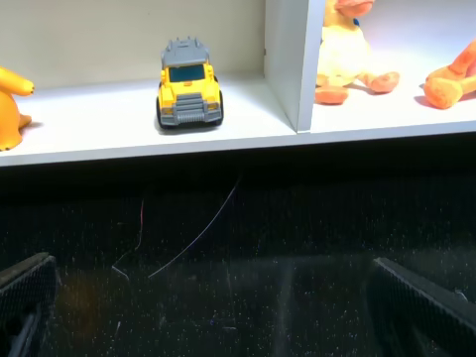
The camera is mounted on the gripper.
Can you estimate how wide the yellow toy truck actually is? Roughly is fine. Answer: 50 mm
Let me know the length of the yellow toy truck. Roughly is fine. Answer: 72 mm
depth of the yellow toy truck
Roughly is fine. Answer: 265 mm
